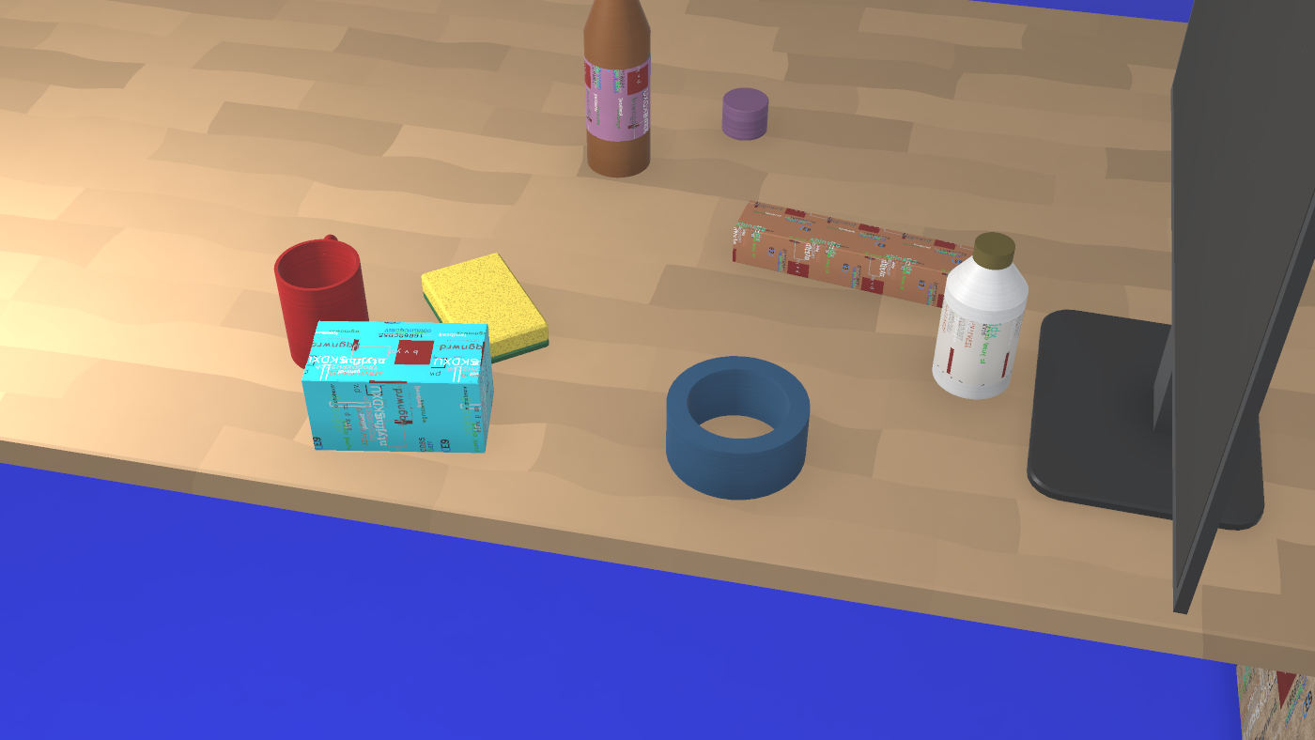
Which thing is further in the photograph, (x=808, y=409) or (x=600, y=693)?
(x=600, y=693)

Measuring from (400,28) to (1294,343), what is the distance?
95.0 cm

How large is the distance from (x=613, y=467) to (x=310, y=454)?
0.755 ft

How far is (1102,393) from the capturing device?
1214mm

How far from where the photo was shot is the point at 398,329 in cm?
117.1

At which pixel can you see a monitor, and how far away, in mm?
(1215, 299), 942 mm

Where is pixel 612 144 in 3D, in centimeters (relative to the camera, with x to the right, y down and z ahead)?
(-4.1, -20.8, 142.6)

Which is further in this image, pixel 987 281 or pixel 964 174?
pixel 964 174

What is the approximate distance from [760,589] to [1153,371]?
1.085 meters

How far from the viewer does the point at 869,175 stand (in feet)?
4.776

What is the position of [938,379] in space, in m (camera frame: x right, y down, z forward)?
(0.224, 0.008, 1.233)

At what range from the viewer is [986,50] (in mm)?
1630

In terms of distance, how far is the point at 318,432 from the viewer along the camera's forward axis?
45.76 inches

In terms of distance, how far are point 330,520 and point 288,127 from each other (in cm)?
95.7

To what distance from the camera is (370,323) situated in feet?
3.859

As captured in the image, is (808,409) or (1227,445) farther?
(808,409)

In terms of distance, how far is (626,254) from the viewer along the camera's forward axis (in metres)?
1.361

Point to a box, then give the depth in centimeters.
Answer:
(845, 253), 130.5 centimeters

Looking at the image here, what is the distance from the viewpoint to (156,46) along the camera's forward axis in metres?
1.627
